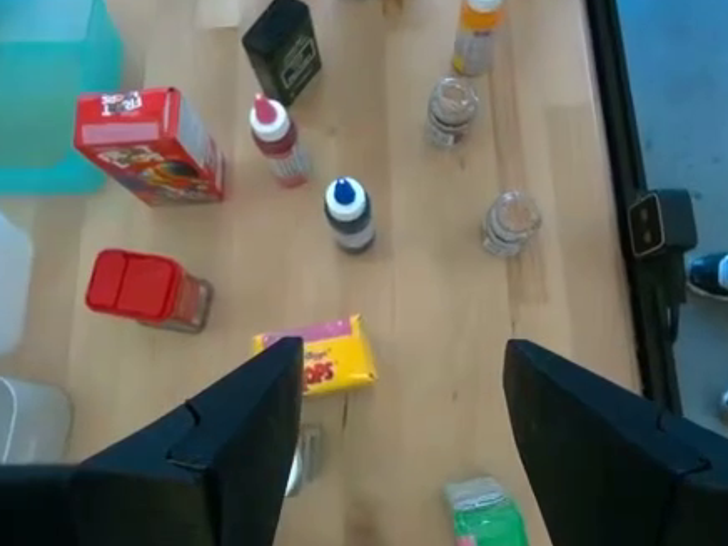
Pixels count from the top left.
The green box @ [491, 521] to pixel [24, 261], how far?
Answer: roughly 17.2 inches
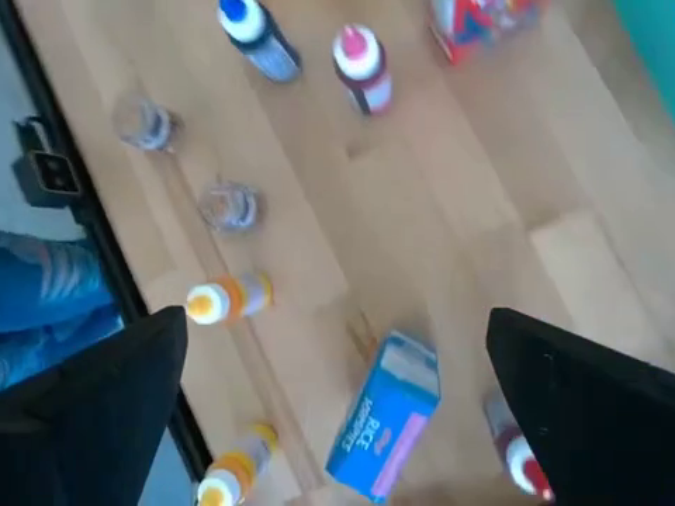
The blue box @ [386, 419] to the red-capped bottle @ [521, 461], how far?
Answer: roughly 3.4 inches
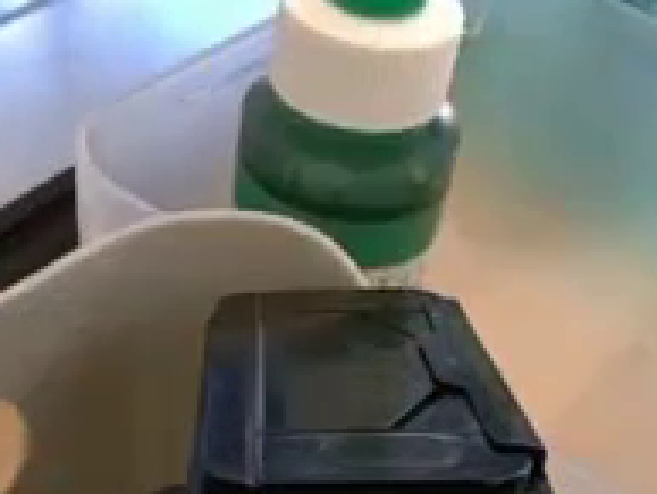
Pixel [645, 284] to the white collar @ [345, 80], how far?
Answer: roughly 5.5 inches
